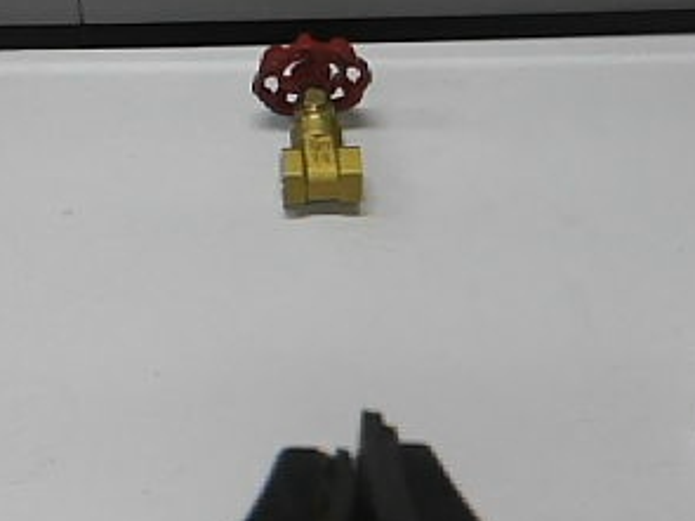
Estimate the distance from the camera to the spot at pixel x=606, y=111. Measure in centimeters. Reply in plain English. Looks like 53.8 cm.
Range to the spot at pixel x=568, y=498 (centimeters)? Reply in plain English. Maybe 39.0 cm.
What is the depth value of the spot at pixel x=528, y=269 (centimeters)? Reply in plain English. That's 46.7 cm.
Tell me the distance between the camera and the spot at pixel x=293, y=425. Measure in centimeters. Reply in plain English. Its depth is about 41.0 cm.
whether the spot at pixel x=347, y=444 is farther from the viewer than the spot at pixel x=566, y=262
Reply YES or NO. NO
